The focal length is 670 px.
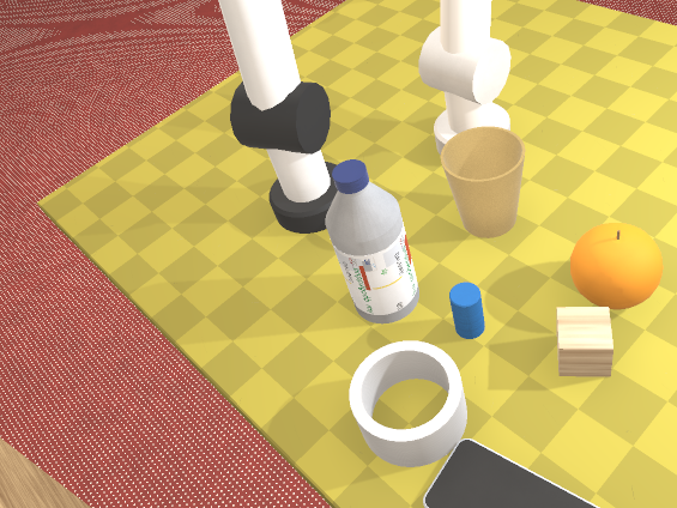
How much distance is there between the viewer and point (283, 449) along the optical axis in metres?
0.613

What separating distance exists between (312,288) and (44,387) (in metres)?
1.279

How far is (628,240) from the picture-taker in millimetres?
582

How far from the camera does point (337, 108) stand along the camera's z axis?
949mm

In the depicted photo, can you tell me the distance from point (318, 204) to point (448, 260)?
0.542 feet

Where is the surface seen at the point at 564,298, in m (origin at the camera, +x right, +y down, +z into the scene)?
(0.222, 0.044, 0.646)

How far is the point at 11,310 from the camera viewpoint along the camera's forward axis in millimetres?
1976

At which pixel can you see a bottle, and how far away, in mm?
[372, 246], 595 mm

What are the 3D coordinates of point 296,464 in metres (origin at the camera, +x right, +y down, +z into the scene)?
(-0.037, 0.186, 0.601)

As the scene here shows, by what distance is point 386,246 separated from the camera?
0.602m

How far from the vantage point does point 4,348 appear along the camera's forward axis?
1882 millimetres

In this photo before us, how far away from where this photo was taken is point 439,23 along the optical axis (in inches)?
40.93

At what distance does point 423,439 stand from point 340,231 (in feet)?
0.624

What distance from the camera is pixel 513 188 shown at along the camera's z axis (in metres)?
0.668
